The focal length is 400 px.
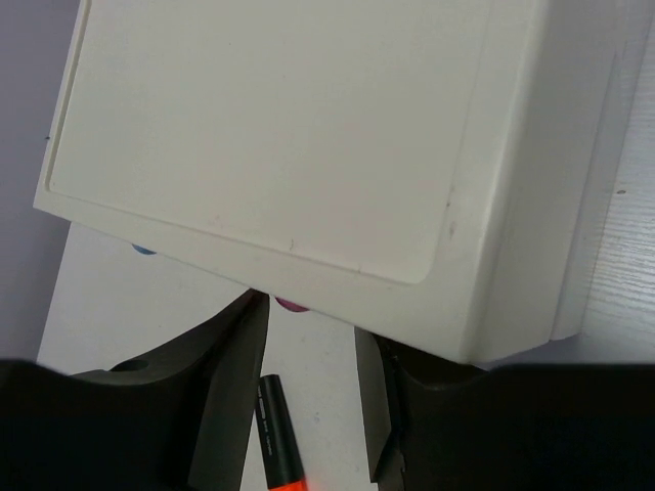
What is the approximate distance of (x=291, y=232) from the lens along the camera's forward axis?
0.086 meters

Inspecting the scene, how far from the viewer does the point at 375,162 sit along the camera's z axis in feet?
0.249

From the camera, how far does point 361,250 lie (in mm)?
75

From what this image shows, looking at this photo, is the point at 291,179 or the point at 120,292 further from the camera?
the point at 120,292

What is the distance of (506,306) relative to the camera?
0.079 m

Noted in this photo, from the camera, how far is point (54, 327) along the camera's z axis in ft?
1.900

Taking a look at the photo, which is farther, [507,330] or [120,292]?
[120,292]

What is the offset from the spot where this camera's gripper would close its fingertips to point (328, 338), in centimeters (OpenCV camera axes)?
(0.6, 4.3, 12.8)

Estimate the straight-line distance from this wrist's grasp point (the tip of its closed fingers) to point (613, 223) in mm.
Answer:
148

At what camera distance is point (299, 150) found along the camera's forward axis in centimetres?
8.9

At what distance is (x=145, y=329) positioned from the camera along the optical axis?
424mm

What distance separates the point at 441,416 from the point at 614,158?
18.2cm

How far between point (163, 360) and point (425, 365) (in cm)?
5.2

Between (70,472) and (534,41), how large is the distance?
0.085 m

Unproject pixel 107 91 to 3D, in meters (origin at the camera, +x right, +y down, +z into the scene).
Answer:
(-0.096, -0.070, 0.173)

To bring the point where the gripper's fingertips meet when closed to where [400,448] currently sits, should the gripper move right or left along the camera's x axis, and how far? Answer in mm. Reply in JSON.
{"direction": "right", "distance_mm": 18}

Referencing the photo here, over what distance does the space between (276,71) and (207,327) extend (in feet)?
0.219

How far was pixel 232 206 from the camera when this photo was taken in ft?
0.330

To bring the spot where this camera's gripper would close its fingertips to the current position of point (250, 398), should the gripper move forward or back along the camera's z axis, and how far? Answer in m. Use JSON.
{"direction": "back", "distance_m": 0.033}

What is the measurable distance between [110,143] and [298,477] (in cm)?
23.2

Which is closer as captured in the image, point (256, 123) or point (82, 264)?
point (256, 123)

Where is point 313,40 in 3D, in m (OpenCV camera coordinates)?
(-0.003, -0.049, 0.092)

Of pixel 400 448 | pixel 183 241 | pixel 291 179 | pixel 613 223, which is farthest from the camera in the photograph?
pixel 613 223

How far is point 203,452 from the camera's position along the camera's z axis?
0.074 metres

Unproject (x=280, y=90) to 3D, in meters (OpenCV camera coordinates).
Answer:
(-0.011, -0.039, 0.097)

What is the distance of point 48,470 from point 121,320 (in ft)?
1.557

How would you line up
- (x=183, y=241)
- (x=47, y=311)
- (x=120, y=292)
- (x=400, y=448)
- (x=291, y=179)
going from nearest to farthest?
1. (x=400, y=448)
2. (x=291, y=179)
3. (x=183, y=241)
4. (x=120, y=292)
5. (x=47, y=311)
